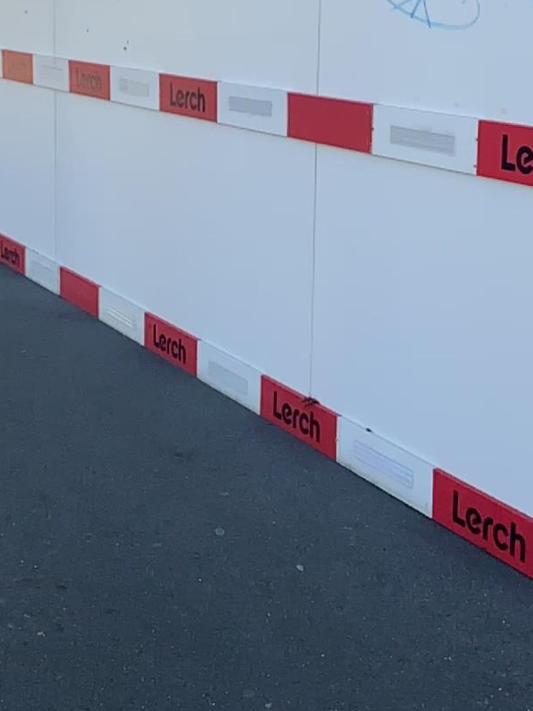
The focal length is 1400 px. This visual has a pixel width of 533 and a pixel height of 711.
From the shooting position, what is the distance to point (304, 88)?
14.5ft

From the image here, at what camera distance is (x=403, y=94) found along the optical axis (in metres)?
3.97

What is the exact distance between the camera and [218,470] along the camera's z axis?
4.34 metres

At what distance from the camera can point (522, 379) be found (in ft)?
12.0

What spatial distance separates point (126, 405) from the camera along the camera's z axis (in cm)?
485

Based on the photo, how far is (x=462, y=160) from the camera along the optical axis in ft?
12.3

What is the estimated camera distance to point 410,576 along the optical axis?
12.1 feet

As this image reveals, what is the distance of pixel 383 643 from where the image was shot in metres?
3.35

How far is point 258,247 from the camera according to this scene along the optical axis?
481 cm
